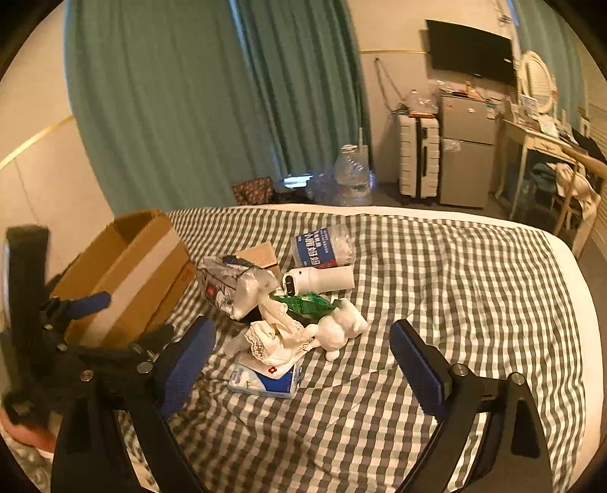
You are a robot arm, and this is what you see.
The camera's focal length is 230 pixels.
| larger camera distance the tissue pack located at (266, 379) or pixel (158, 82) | pixel (158, 82) |
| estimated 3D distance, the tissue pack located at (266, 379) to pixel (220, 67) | 1909 mm |
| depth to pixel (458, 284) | 277 mm |
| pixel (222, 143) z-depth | 1489 mm |
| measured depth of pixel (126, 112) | 724 mm |
